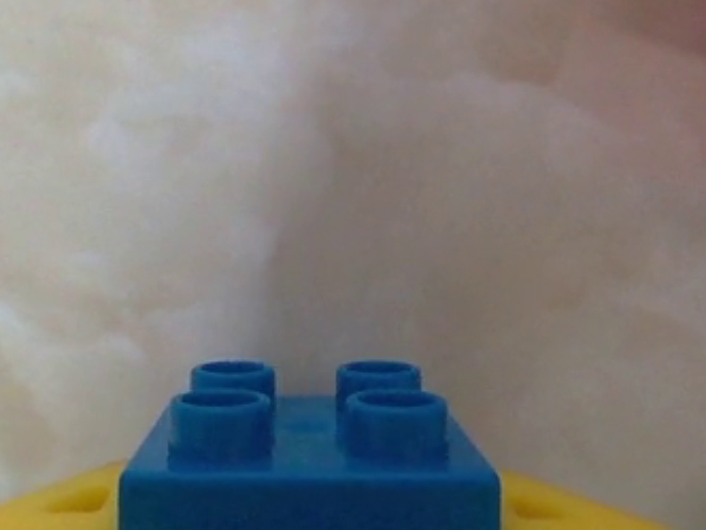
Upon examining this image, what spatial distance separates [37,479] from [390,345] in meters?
0.048

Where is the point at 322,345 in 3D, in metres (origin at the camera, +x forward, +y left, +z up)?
(0.109, 0.004, -0.010)

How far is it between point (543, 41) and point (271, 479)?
73 millimetres

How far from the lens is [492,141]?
0.111 meters

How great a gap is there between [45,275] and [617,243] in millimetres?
75

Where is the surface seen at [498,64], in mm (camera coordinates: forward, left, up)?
(111, -19, 27)

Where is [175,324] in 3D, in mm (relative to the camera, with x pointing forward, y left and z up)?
(106, 23, -8)

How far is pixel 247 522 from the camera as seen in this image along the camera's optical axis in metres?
0.065

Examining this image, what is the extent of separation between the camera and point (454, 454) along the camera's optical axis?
0.239 feet

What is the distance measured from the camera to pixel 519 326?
11.2 centimetres

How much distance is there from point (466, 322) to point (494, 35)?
0.038 metres

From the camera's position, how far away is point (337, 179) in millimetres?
109

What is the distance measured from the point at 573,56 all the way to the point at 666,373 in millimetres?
44

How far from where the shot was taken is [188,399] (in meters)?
0.075

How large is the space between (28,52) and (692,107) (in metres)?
0.088

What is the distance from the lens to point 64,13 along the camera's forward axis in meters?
0.103

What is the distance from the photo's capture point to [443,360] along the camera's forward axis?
0.364 feet

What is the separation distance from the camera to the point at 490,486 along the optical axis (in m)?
0.066
